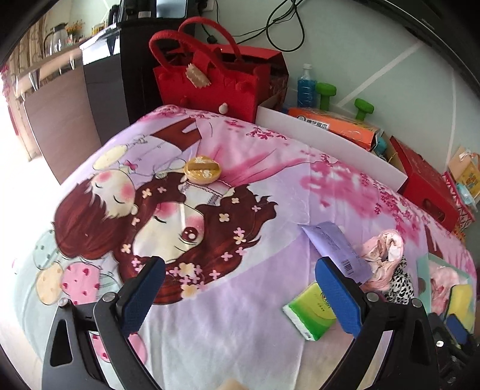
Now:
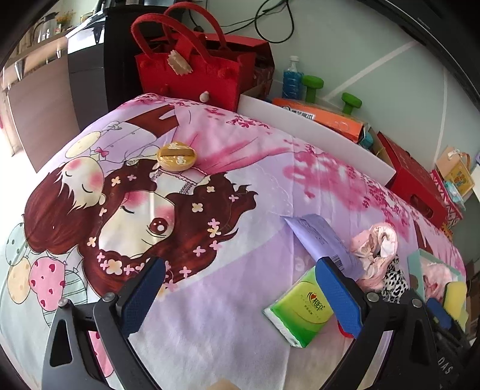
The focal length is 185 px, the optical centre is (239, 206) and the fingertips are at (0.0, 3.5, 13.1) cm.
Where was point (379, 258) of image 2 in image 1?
[387, 262]
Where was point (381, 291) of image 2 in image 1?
[388, 293]
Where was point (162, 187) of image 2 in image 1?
[190, 199]
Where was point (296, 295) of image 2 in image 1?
[311, 294]
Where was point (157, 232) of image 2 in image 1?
[189, 240]
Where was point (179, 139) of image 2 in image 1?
[203, 152]
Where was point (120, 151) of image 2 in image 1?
[148, 164]
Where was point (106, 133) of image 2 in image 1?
[133, 147]
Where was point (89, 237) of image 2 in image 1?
[123, 244]
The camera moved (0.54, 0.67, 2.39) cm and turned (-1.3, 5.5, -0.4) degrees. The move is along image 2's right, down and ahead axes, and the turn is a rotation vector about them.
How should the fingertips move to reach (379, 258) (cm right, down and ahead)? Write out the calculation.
Same point in image 1: (387, 262)
Lens distortion: too large to triangulate
Depth by eye: about 14.9 cm
Right of the camera: about 15.0 cm
Down from the camera: about 5.5 cm
From the fingertips = (right, down, depth) - fingertips = (15.0, 5.5, 14.9) - (0.0, 3.5, 13.1) = (15.0, 2.0, 1.8) cm
Between the fingers? no
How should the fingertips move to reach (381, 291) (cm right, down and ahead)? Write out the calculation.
Same point in image 1: (388, 293)
Lens distortion: too large to triangulate
Depth by eye: about 14.4 cm
Right of the camera: about 15.8 cm
Down from the camera: about 9.5 cm
From the fingertips = (right, down, depth) - fingertips = (15.8, 9.5, 14.4) - (0.0, 3.5, 13.1) = (15.8, 6.0, 1.3) cm
Between the fingers? no
